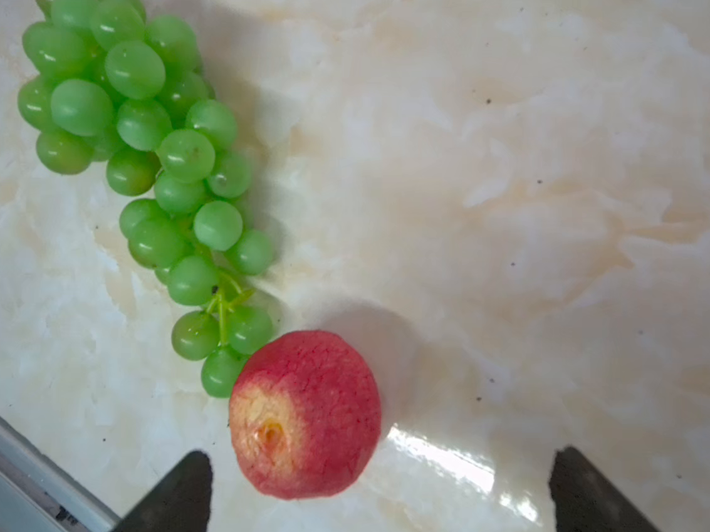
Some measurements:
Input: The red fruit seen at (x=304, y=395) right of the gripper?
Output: No.
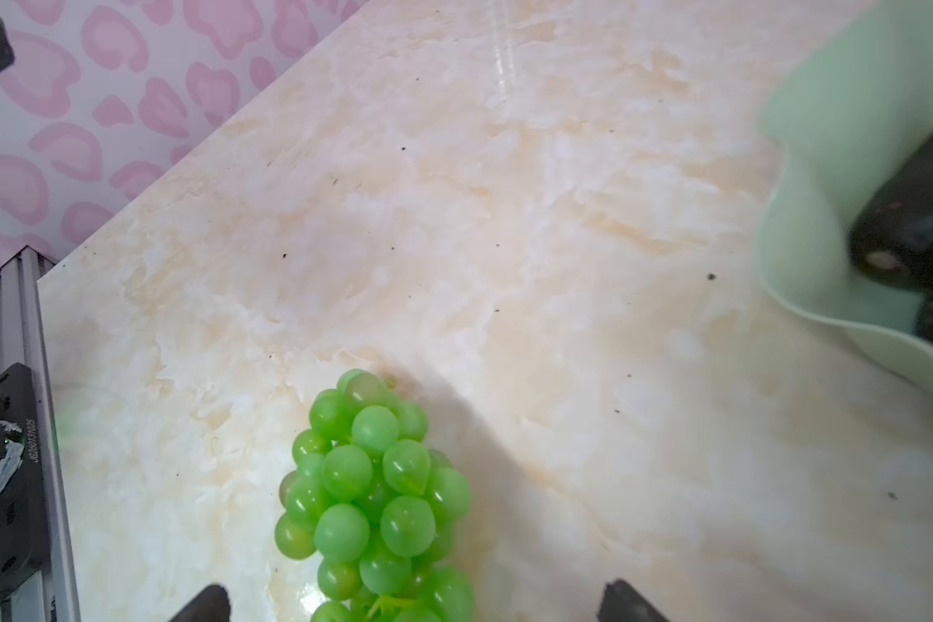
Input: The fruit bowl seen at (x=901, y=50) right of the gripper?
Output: Yes.
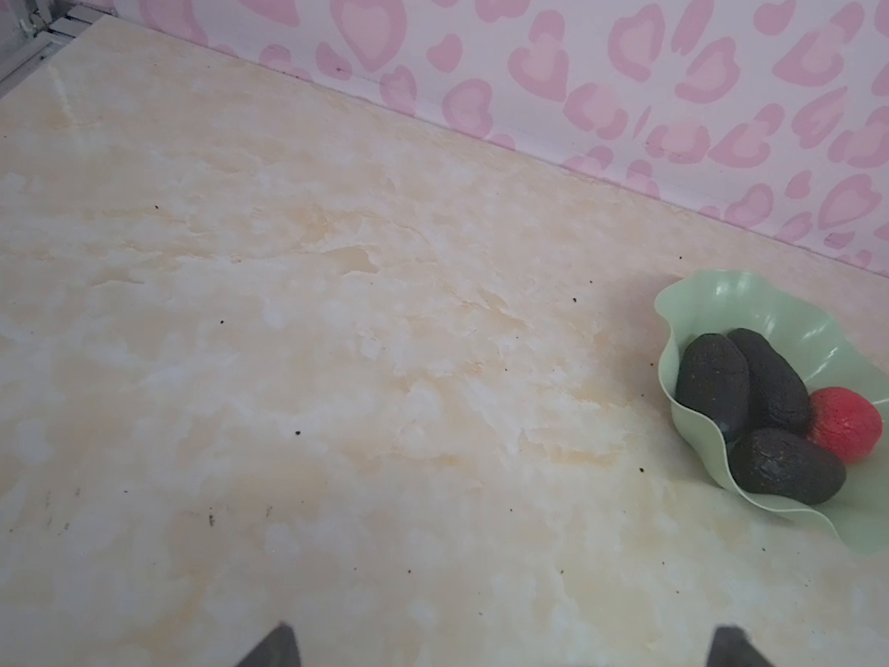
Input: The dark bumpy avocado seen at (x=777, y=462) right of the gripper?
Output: Yes.
